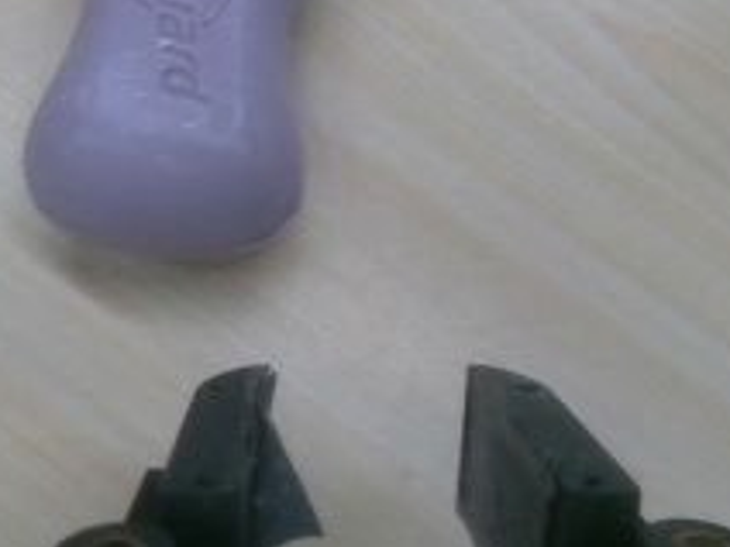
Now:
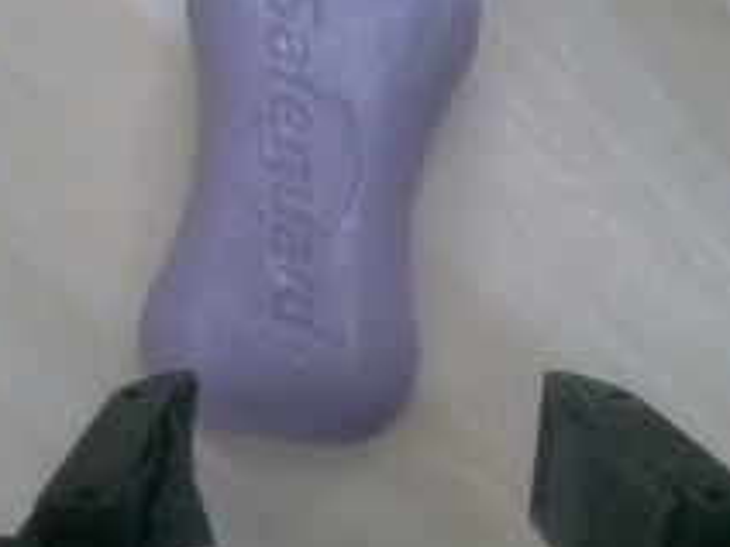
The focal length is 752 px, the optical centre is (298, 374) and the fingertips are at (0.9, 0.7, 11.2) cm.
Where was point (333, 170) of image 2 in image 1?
out of view
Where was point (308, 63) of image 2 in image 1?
out of view
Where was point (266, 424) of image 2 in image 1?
[155, 206]
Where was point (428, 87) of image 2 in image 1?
out of view
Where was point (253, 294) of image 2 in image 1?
[141, 68]
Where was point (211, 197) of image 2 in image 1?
[100, 0]
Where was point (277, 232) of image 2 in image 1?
[163, 19]
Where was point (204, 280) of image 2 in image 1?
[96, 62]
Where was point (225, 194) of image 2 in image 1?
out of view
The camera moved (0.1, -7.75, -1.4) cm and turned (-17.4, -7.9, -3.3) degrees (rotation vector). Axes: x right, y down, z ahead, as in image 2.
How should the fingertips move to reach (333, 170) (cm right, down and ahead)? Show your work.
Match in image 1: out of view, so can't triangulate
Depth by eye ≈ 12.1 cm
Right of the camera = (x - centre x) × depth / focal length = (333 - 298) × 12.1 / 752 = 0.6 cm
Down from the camera = (y - centre y) × depth / focal length = (170 - 374) × 12.1 / 752 = -3.3 cm
From the fingertips = (right, down, depth) - fingertips = (0.6, -3.3, 12.1) - (0.9, 0.7, 11.2) = (-0.3, -4.0, 0.9) cm
Between the fingers? no
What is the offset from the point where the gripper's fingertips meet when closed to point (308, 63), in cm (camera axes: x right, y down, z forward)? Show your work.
Match in image 1: out of view, so can't triangulate
Depth by eye ≈ 12.0 cm
Right of the camera = (x - centre x) × depth / focal length = (308 - 298) × 12.0 / 752 = 0.2 cm
Down from the camera = (y - centre y) × depth / focal length = (63 - 374) × 12.0 / 752 = -5.0 cm
From the fingertips = (right, down, depth) - fingertips = (0.2, -5.0, 12.0) - (0.9, 0.7, 11.2) = (-0.7, -5.7, 0.8) cm
Between the fingers? no
